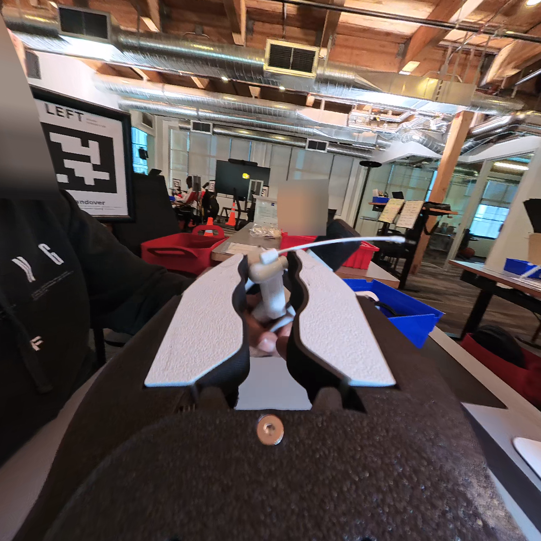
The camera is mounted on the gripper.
**Question:** Depth of the surface at (466, 36) minus depth of the surface at (385, 311)? (Unit: m) Format: JSON
**Answer:** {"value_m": 2.37}

**Question:** Which is closer to the camera if you compare the surface at (521, 278) and the surface at (74, 68)? Format: JSON
**Answer:** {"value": "surface at (521, 278)"}

**Question:** Could you estimate how far the surface at (425, 61) is from the camera? (Unit: m) Format: JSON
**Answer:** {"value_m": 3.45}

**Question:** I want to know how far the surface at (83, 89) is from the camera. (Unit: m) Format: JSON
**Answer:** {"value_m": 4.23}

**Question:** Give me the range from the camera to the surface at (90, 166). (Unit: m) Format: JSON
**Answer:** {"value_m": 0.63}

**Question:** What distance separates the surface at (90, 166) from the surface at (521, 278)? (Unit: m) Format: JSON
**Answer:** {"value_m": 2.52}

